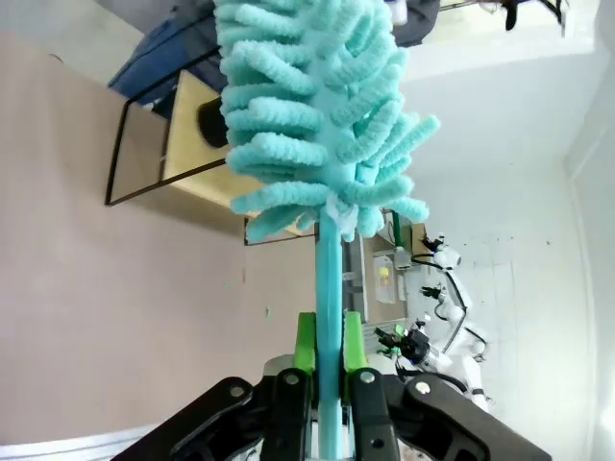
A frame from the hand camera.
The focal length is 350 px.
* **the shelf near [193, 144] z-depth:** 0.514 m
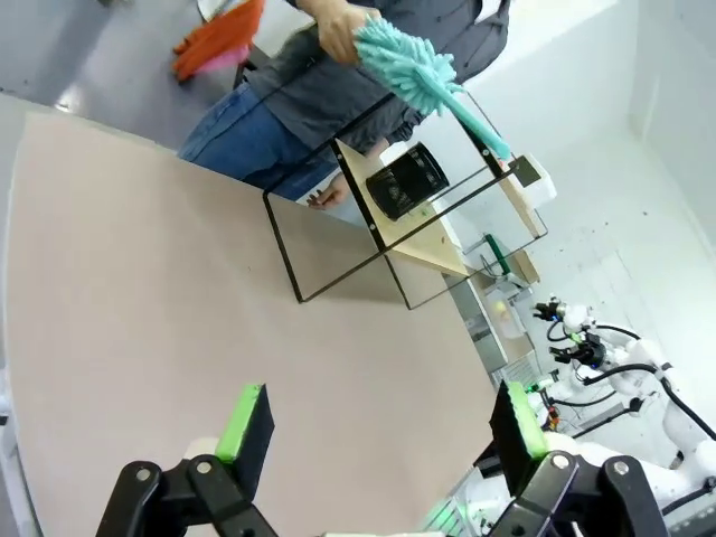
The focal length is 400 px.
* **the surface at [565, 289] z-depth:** 3.402 m
